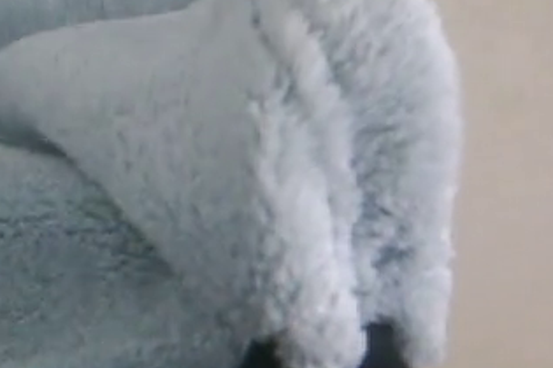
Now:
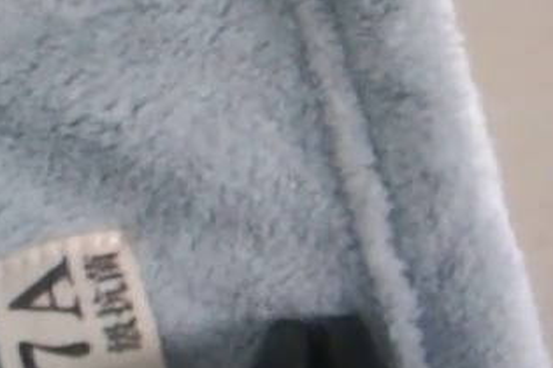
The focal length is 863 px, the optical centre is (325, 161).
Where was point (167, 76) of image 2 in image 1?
out of view
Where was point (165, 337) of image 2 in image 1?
out of view
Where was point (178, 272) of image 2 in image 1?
out of view
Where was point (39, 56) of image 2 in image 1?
out of view
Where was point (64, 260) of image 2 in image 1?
out of view
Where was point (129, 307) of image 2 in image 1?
out of view
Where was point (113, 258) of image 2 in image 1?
out of view
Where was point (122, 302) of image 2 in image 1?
out of view
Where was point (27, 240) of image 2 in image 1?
out of view
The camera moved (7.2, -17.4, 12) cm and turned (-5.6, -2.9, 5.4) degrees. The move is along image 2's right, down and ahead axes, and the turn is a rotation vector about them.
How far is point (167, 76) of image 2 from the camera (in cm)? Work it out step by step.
In image 1: out of view, so can't triangulate
Depth: about 11.1 cm
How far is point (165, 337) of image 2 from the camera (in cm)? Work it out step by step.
In image 1: out of view, so can't triangulate
Depth: about 11.3 cm
